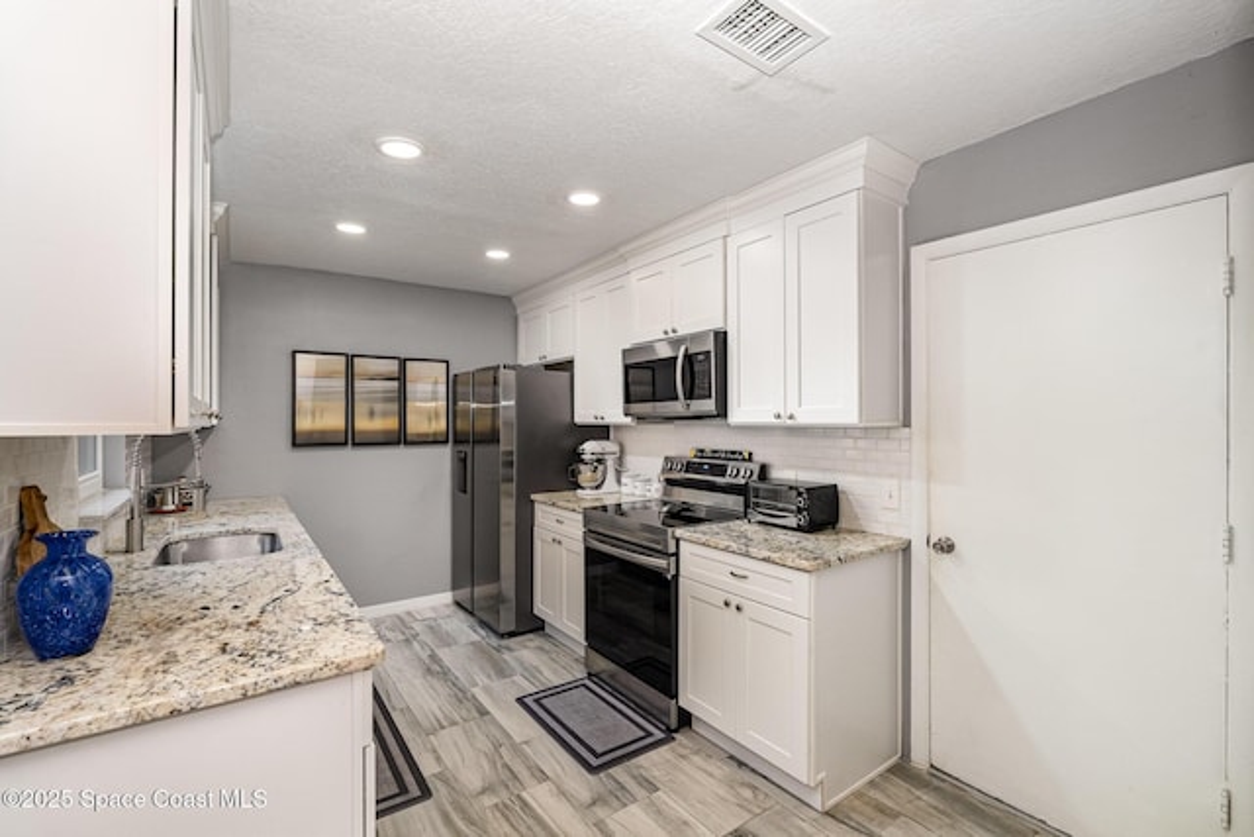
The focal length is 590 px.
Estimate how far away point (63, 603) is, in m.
1.169
